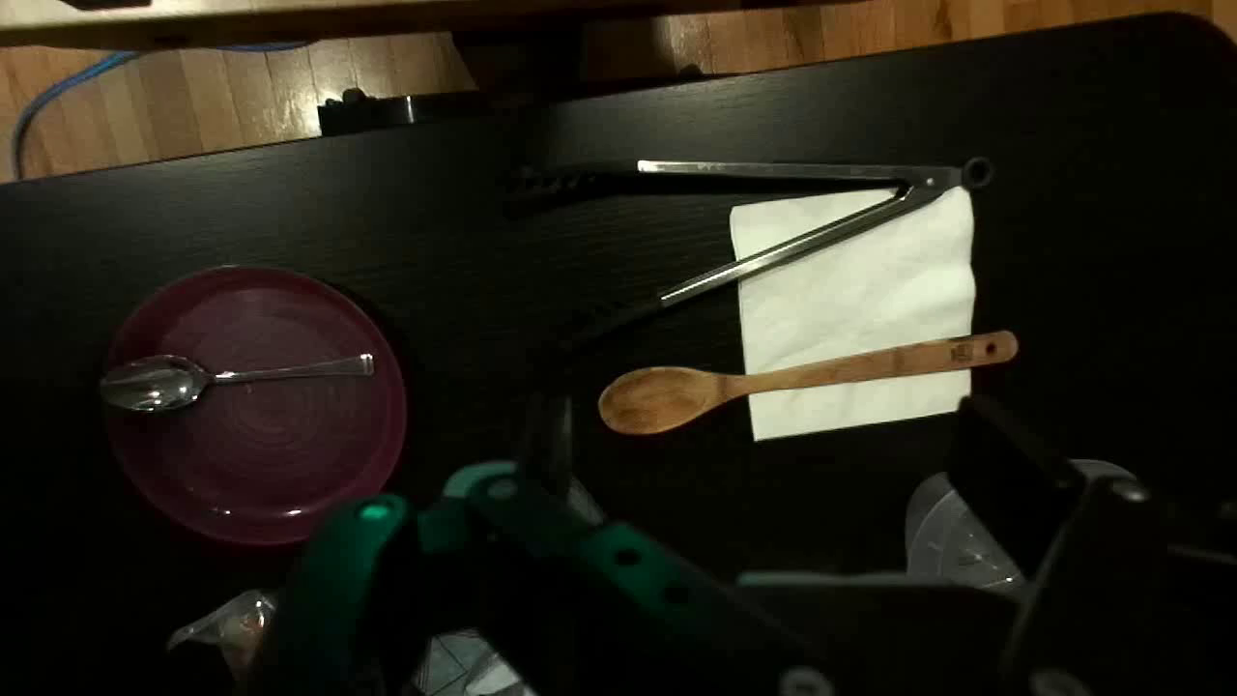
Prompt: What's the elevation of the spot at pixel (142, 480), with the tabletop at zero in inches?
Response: 0.8 inches

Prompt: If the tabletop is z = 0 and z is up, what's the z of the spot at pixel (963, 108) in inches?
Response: 0.0 inches

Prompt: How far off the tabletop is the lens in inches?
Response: 19.0 inches

